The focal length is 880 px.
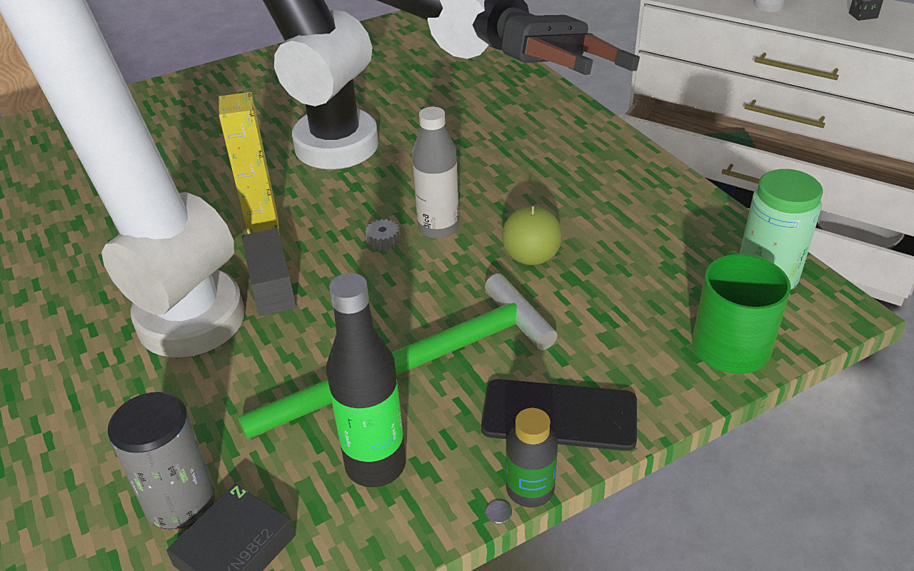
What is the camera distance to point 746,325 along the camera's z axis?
2.899 ft

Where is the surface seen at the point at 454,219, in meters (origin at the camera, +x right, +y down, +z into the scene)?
(-0.003, -0.083, 1.111)

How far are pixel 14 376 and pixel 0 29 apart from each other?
115.6 centimetres

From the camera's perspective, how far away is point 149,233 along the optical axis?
35.24 inches

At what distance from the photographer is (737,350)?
90.8cm

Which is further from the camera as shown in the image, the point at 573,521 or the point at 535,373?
the point at 573,521

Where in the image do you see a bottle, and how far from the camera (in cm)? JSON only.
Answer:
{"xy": [531, 459], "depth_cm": 77.1}

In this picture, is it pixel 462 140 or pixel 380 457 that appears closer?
pixel 380 457

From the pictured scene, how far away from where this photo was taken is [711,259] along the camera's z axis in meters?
1.070

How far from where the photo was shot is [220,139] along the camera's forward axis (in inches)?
51.52

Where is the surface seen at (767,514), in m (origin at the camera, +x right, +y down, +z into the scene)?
(0.549, 0.406, 1.560)

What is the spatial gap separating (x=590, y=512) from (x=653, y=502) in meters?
0.116

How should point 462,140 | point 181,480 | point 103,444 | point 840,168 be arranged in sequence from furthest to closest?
point 840,168 → point 462,140 → point 103,444 → point 181,480

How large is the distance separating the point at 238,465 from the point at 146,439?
0.143 m

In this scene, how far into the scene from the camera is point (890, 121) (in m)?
1.749

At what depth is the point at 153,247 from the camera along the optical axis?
35.17 inches

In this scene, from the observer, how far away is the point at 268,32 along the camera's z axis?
3.053m

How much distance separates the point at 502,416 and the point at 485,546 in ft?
0.468

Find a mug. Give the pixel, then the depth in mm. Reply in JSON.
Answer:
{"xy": [735, 325], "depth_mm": 887}
